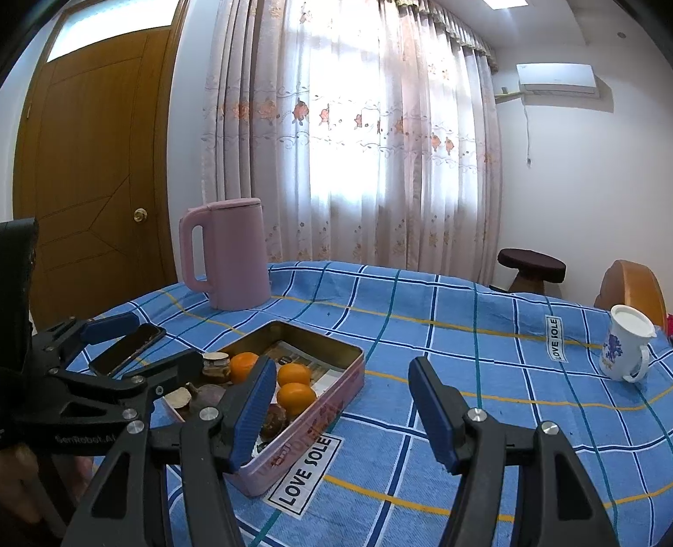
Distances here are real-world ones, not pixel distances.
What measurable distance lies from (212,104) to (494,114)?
7.511ft

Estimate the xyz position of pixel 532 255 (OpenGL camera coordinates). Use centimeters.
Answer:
(163.1, 18.3, -178.6)

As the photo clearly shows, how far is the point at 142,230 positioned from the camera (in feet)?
2.939

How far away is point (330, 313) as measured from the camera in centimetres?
48.3

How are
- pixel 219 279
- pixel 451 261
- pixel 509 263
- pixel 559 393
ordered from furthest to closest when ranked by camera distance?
pixel 451 261, pixel 509 263, pixel 219 279, pixel 559 393

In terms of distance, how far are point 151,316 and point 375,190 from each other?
4.170 feet

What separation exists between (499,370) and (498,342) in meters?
0.075

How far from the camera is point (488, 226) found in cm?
210.2

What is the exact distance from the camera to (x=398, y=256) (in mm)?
1536

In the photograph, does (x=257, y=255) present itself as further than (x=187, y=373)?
Yes

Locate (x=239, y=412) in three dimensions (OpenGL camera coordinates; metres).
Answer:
(-0.032, -0.045, -0.075)

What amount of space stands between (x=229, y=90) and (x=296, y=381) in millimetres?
1130

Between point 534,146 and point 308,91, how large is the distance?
2080 millimetres

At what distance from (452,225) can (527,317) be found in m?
1.627

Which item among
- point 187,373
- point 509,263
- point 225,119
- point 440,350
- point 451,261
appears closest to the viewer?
point 187,373

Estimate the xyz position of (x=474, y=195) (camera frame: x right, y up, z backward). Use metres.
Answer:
(1.106, 0.647, -1.881)

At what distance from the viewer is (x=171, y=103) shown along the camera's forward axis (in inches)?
32.28

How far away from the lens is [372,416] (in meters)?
0.248

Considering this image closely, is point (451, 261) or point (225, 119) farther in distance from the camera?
point (451, 261)

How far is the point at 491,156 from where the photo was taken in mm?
1909

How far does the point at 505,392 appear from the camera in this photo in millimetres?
256

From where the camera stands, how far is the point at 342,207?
136.0 centimetres

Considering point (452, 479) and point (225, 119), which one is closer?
point (452, 479)
